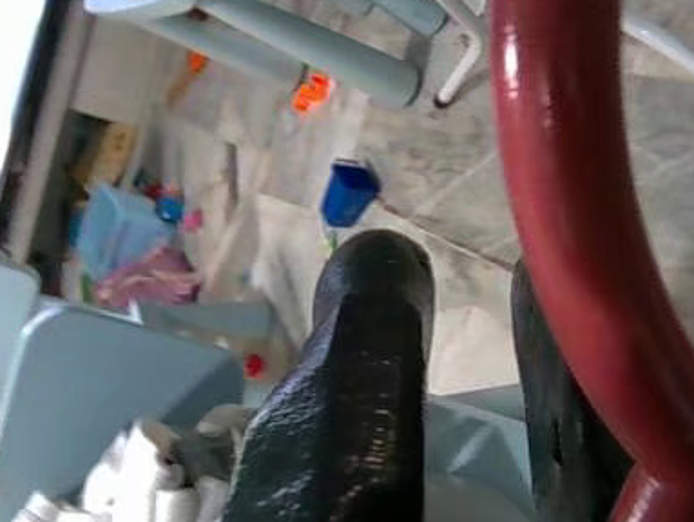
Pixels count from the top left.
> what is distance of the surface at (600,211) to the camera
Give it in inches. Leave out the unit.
2.4
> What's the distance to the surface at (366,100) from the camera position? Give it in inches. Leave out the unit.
56.3
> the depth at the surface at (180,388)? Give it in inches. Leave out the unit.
25.6
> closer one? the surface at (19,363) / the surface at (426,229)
surface at (19,363)
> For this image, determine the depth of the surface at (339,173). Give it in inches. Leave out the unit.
52.5
